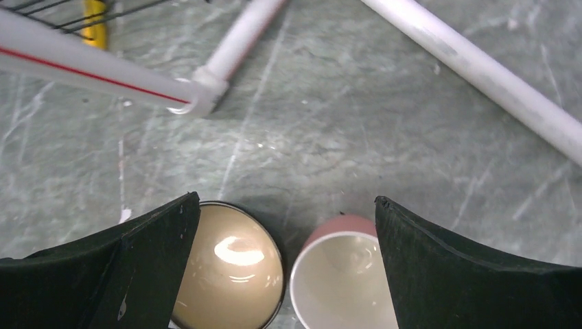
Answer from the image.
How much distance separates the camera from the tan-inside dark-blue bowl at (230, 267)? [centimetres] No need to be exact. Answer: 31
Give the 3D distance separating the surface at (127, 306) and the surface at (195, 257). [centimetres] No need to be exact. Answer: 22
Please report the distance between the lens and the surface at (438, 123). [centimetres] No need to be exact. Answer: 28
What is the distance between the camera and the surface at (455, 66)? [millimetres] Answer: 264
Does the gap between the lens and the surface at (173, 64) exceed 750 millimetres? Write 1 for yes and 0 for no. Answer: 0
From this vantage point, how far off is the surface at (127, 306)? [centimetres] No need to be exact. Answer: 9
